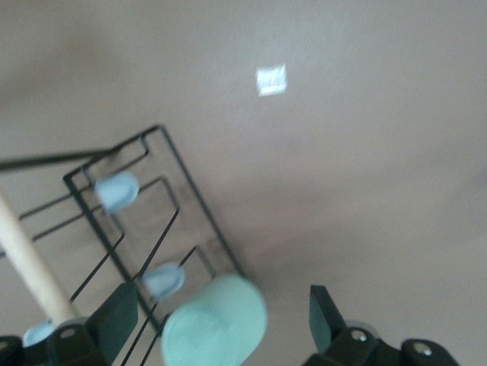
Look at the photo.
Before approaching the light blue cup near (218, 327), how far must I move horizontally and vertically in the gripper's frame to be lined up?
The alignment correction needed for the light blue cup near (218, 327) in the end effector's frame is 0.8 centimeters to the left and 4.8 centimeters down.
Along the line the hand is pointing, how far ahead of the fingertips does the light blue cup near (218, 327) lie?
The light blue cup near (218, 327): 4.1 centimeters.
